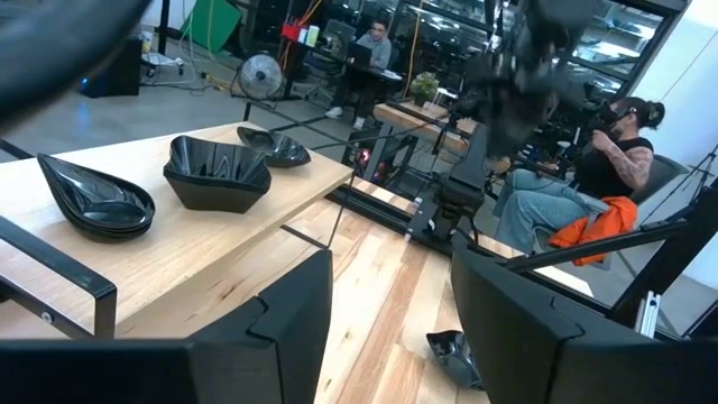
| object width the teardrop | 73mm. |
